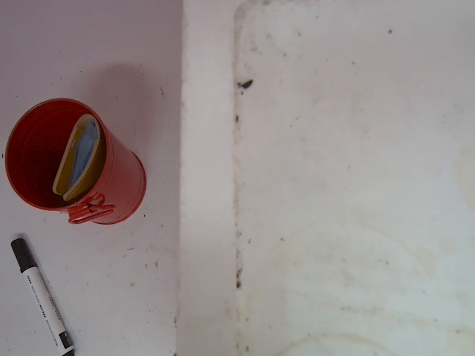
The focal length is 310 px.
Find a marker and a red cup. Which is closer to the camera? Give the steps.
Marker: at (20, 248), depth ≈ 37.0 cm
Red cup: at (41, 132), depth ≈ 29.1 cm
Compare the depths: 29.1 < 37.0
Closer: red cup
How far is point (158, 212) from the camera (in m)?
0.37
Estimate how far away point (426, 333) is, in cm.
11.3
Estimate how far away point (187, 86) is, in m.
0.09
